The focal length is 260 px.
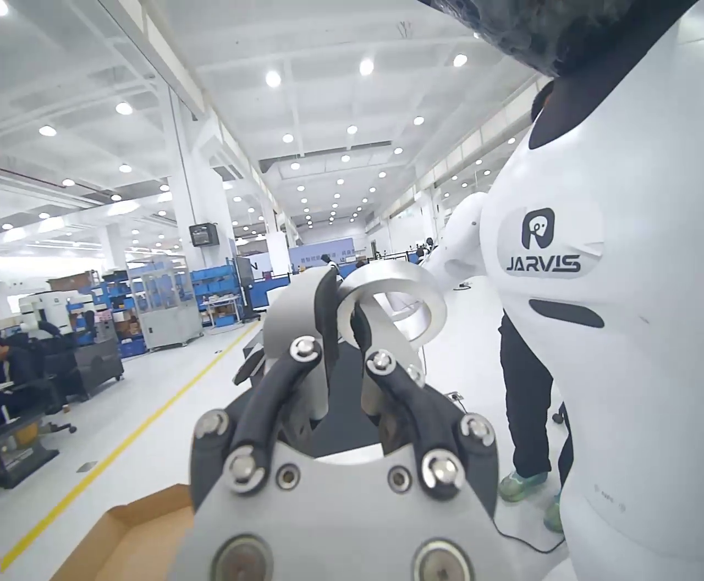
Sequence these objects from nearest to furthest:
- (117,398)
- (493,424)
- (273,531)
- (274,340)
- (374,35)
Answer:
(273,531), (274,340), (493,424), (117,398), (374,35)

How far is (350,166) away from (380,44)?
3.311 metres

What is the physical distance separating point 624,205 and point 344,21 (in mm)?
5922

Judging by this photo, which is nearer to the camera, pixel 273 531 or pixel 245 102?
pixel 273 531

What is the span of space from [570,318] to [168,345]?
21.421 feet

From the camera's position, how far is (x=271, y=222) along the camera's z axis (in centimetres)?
734.7

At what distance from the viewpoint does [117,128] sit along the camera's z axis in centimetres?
486.0

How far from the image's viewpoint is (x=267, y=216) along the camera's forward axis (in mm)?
7352

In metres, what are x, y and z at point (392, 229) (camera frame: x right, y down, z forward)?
(1.443, -1.849, 7.617)

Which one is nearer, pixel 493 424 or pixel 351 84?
pixel 493 424

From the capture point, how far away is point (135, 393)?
3.268m

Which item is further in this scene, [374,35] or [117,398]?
[374,35]

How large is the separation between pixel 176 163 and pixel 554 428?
22.237 ft

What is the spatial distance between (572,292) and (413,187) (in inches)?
353.82

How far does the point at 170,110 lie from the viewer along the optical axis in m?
4.663

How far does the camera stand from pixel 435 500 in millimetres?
55

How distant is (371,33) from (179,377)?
637.9 centimetres

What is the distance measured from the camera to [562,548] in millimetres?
884

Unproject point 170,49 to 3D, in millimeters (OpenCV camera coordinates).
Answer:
(-2762, -3897, 3843)

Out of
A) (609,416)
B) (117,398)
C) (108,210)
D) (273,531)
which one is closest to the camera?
(273,531)

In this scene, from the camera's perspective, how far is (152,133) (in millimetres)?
5167

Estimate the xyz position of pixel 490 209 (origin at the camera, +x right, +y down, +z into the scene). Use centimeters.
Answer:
(16.3, -9.3, 28.6)

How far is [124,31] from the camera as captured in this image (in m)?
3.108
